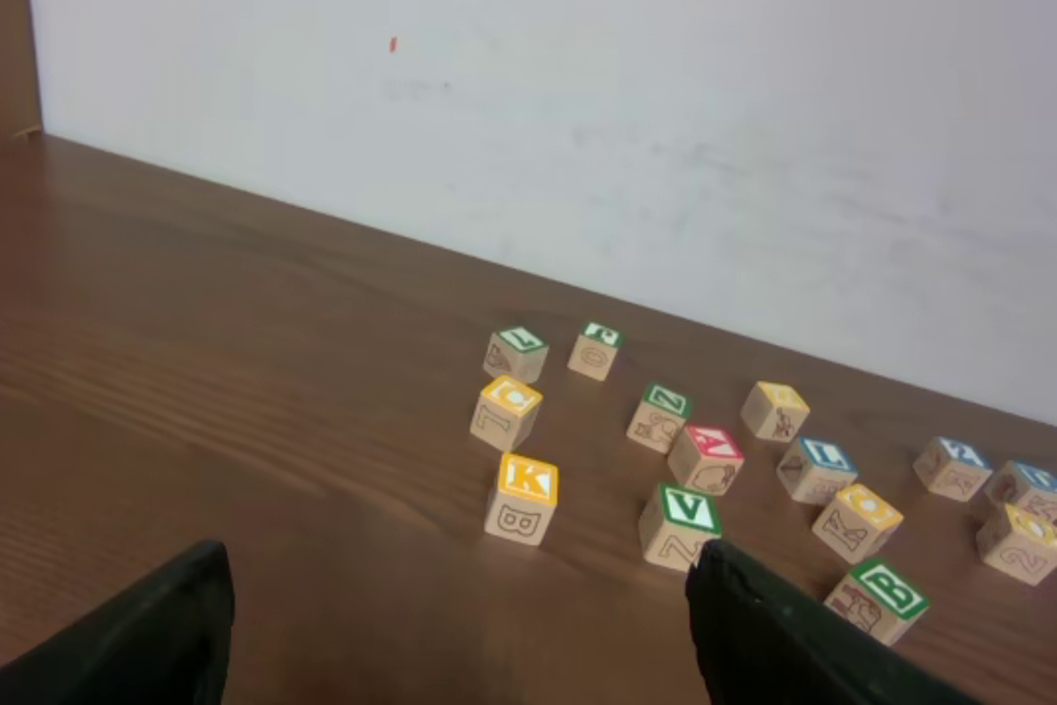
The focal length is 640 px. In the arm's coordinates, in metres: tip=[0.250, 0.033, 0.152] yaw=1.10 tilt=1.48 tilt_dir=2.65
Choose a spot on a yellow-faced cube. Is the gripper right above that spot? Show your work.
Yellow-faced cube: pixel (506, 407)
Spot straight below the gripper: below the image
Offset right in the image: about 0.063 m
Offset up in the image: about 0.238 m
Image right, in the arm's axes = (cos(yaw), sin(yaw)) = (cos(1.10), sin(1.10)) = (0.454, 0.891)
Image up, in the arm's axes = (-sin(yaw), cos(yaw)) = (-0.891, 0.454)
Move = offset right * image right + offset up * image up = 0.063 * (0.454, 0.891) + 0.238 * (-0.891, 0.454) = (-0.183, 0.164) m
Target = tip + move = (0.250, 0.033) + (-0.183, 0.164) = (0.067, 0.197) m
Length of the move = sqrt((-0.183)^2 + 0.164^2) = 0.246 m
Lined up (within 0.02 m)? 0.246 >= 0.02, so no
